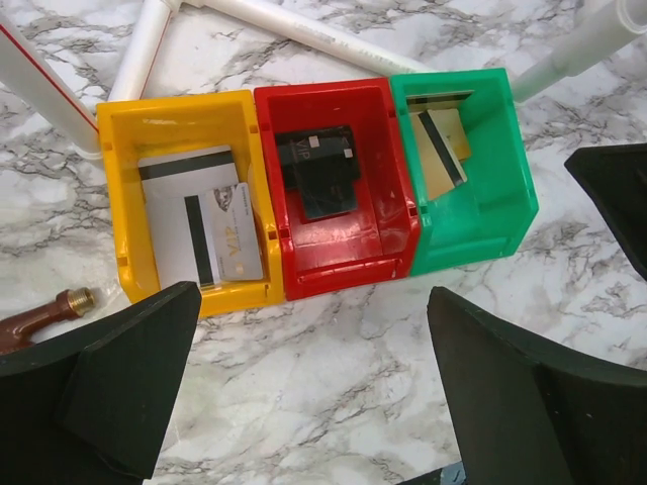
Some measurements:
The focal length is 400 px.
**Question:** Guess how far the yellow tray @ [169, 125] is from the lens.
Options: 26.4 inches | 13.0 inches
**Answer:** 13.0 inches

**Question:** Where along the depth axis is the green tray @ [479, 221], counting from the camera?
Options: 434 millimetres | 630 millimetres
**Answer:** 434 millimetres

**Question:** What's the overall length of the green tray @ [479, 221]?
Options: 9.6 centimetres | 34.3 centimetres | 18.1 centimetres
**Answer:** 18.1 centimetres

